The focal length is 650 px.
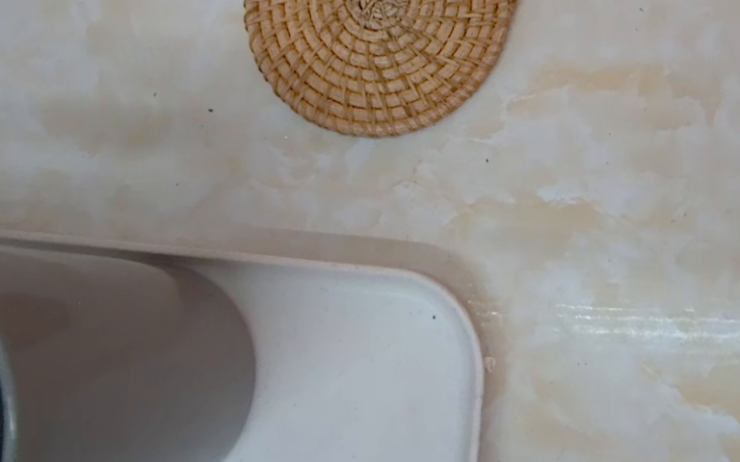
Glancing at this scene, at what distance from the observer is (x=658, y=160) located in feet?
0.745

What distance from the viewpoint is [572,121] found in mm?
236

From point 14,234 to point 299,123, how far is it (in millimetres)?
107

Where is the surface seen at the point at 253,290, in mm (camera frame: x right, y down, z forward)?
(-40, 19, 257)

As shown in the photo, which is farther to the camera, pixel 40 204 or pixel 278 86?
pixel 40 204

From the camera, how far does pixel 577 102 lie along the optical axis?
23.7cm

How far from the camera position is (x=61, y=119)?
28.6cm

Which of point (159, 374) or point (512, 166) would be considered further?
point (512, 166)

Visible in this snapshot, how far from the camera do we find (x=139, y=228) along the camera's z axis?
273mm

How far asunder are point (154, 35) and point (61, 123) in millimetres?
49

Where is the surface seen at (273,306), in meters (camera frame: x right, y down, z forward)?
(-0.032, 0.025, 0.254)

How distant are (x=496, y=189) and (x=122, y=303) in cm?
12.6

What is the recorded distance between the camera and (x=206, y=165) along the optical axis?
10.62 inches

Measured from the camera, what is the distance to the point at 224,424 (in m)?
0.238

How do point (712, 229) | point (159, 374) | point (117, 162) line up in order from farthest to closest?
point (117, 162)
point (712, 229)
point (159, 374)

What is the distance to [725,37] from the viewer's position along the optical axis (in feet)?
0.737

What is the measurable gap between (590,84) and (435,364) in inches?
4.52

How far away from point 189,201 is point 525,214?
0.130 m

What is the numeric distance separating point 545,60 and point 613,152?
0.043 meters

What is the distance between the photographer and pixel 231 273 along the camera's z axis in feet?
0.852

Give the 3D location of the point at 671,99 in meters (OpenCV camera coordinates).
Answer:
(0.116, -0.047, 0.228)

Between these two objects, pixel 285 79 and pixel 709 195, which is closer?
pixel 709 195

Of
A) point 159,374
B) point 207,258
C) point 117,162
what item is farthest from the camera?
point 117,162
